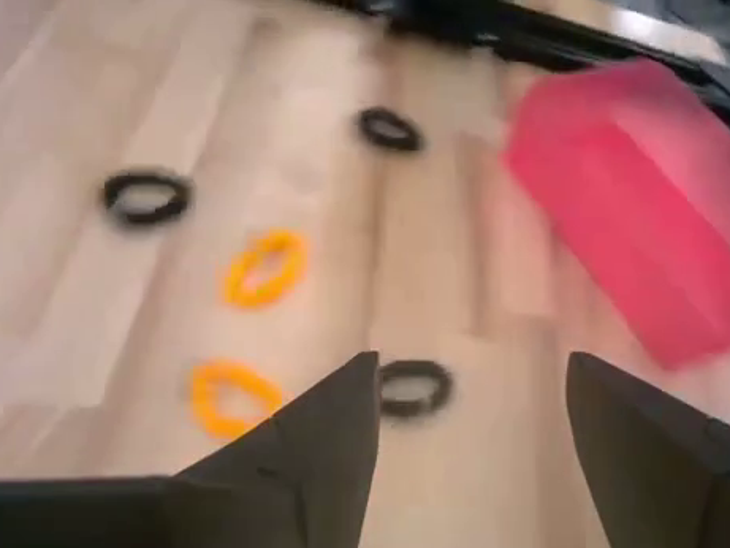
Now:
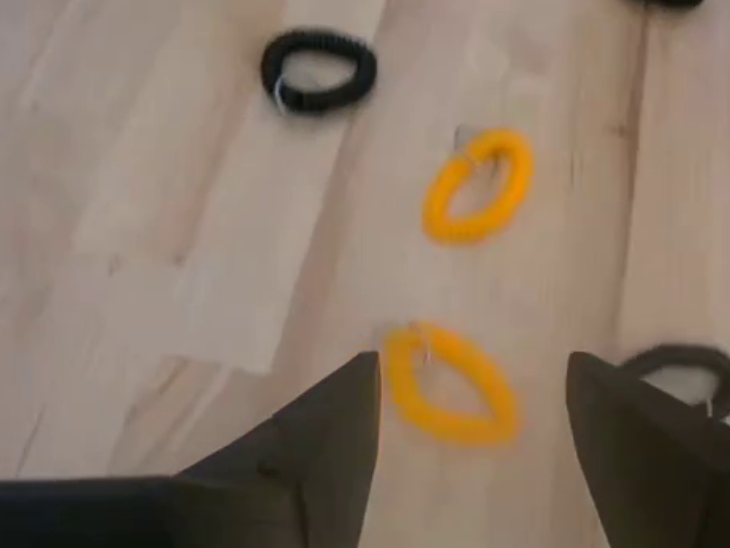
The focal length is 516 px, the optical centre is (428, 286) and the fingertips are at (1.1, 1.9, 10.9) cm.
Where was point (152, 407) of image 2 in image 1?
out of view
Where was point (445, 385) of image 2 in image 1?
[238, 403]
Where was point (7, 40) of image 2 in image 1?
out of view
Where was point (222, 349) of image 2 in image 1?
[59, 393]
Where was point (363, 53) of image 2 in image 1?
[180, 183]
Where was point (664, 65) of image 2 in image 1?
[398, 188]
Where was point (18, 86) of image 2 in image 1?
out of view
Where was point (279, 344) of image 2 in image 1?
[108, 385]
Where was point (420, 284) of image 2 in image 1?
[220, 336]
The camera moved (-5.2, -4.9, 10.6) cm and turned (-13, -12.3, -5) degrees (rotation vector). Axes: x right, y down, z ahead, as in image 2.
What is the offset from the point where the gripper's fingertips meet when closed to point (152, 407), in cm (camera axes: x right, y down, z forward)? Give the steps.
In image 1: out of view, so can't triangulate
Estimated depth ≈ 19.4 cm
Right of the camera = (x - centre x) × depth / focal length = (152 - 428) × 19.4 / 516 = -10.4 cm
Down from the camera = (y - centre y) × depth / focal length = (407 - 286) × 19.4 / 516 = 4.5 cm
Offset = (right, down, depth) - fingertips = (-10.4, 4.5, 19.4) - (1.1, 1.9, 10.9) = (-11.5, 2.6, 8.5) cm
Would closing now pinch that exact spot? no
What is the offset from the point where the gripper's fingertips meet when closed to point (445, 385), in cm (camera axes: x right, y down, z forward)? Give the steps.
In image 1: (238, 403)
Lens distortion: small
With the camera's turn undone = (238, 403) rotated by (13, 12.3, 5) degrees = (355, 270)
Disparity in y = 270 - 385 = -115 px
Pixels from centre = 270 - 286 = -16 px
Depth = (focal length × move down - pixels from centre × move ahead) / disparity = (516 × (-4.9) - (-16) × 10.6) / (-115) = (-2528.4 - (-169.6)) / (-115) = -2358.8 / (-115) = 20.5 cm
Right of the camera = (x - centre x) × depth / focal length = (445 - 428) × 20.5 / 516 = 0.7 cm
Down from the camera = (y - centre y) × depth / focal length = (385 - 286) × 20.5 / 516 = 3.9 cm
Offset = (right, down, depth) - fingertips = (0.7, 3.9, 20.5) - (1.1, 1.9, 10.9) = (-0.4, 2.0, 9.6) cm
Would closing now pinch that exact spot? no
